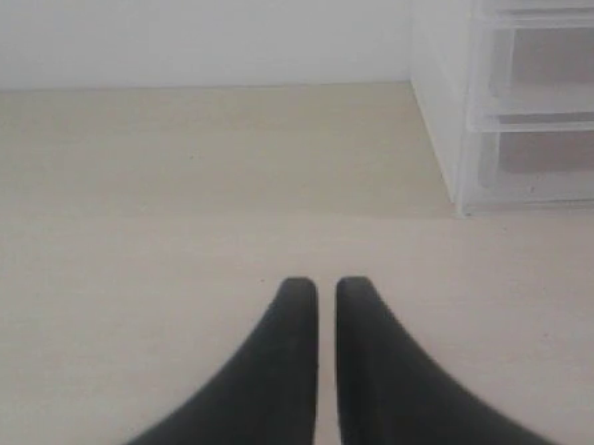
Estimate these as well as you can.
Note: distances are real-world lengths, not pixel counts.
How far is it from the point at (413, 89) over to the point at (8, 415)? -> 46.5 cm
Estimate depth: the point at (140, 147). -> 56.2 cm
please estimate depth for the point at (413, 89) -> 65.1 cm
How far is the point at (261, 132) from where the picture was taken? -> 58.0 cm
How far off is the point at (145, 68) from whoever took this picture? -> 66.2 cm
